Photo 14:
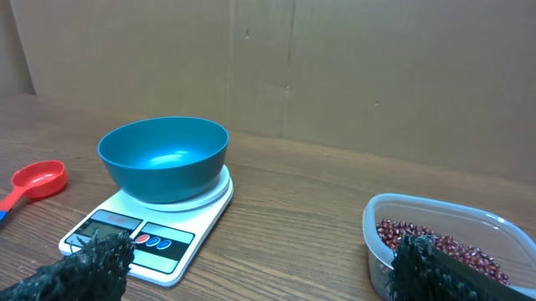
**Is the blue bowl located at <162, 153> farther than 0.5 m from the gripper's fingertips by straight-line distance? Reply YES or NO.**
NO

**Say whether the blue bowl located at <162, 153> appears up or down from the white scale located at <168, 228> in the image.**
up

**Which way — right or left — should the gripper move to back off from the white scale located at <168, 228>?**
right

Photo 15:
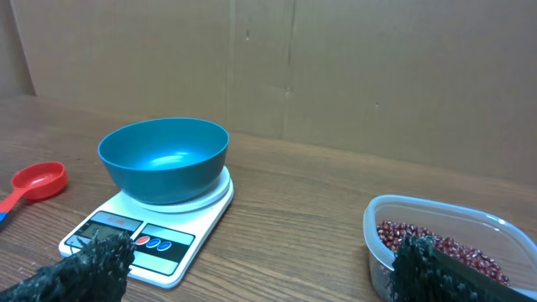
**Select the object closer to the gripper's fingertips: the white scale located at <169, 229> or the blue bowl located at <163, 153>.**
the white scale

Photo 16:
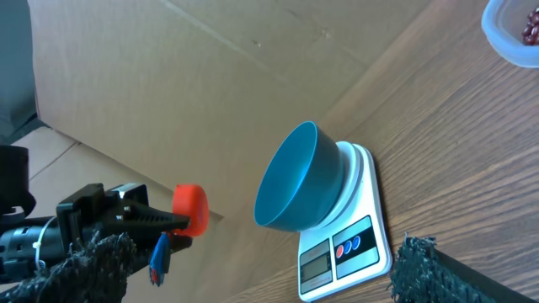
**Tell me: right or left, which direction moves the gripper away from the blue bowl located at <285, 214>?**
left

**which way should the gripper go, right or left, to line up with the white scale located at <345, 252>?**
right

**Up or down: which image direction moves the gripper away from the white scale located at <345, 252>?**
up

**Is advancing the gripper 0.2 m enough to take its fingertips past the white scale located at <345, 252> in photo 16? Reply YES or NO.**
YES

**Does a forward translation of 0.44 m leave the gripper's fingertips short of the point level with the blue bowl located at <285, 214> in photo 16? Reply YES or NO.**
NO

